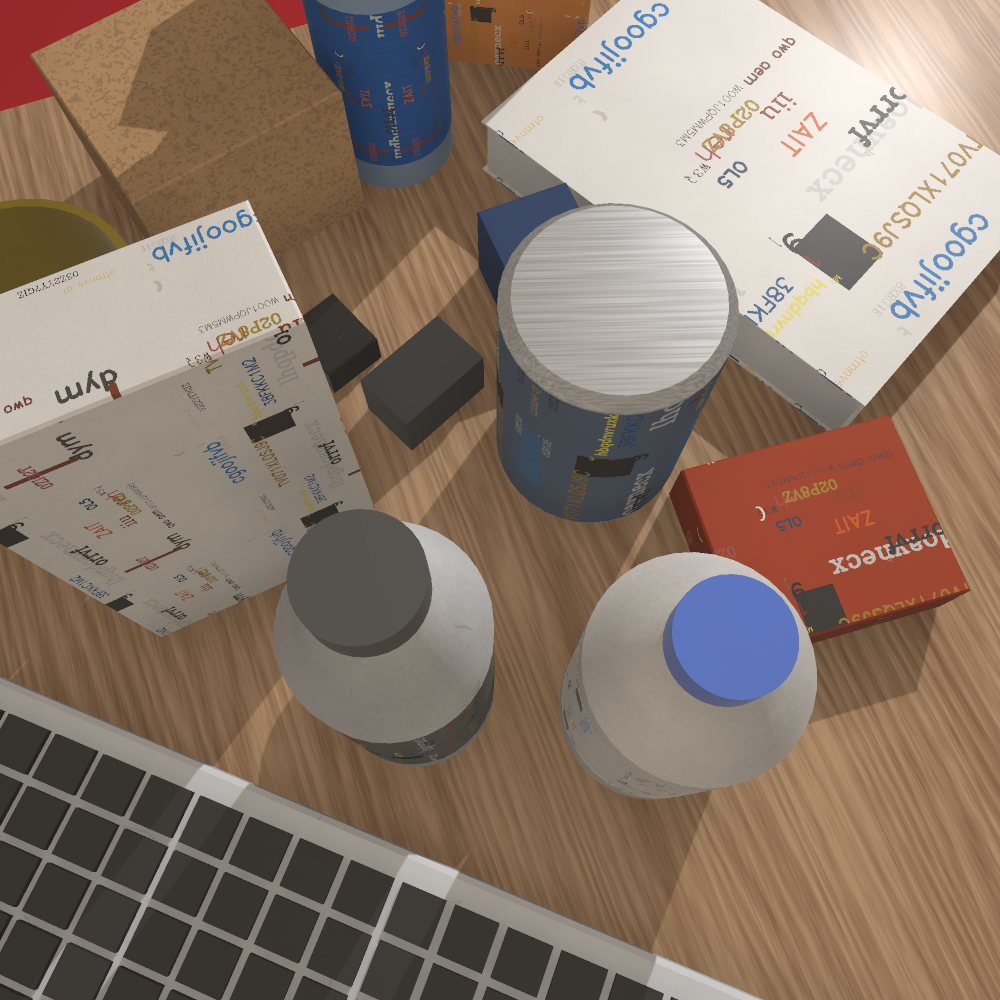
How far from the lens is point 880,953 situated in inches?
12.56

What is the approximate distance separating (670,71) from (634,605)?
272 mm

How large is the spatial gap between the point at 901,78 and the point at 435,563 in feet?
1.236

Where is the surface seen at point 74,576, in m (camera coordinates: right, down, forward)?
(-0.126, 0.023, 0.274)

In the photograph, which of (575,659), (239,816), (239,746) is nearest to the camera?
(575,659)

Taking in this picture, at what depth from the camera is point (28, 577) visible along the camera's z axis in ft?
1.189

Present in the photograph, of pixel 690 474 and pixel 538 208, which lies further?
pixel 538 208

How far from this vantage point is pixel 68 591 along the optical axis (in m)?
0.360

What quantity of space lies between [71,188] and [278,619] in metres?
0.290

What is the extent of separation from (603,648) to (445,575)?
54 mm

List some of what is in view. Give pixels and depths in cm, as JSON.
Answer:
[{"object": "box", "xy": [168, 424], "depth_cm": 22.5}, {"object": "bottle", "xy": [388, 636], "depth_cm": 19.2}]

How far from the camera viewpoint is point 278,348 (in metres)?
0.217

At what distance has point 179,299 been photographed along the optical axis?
0.214m

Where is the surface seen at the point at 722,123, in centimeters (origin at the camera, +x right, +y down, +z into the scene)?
(9.6, -16.2, 39.9)

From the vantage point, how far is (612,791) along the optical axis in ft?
1.104

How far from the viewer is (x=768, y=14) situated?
0.420m

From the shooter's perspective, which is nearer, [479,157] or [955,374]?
[955,374]

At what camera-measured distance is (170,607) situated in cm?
33.1
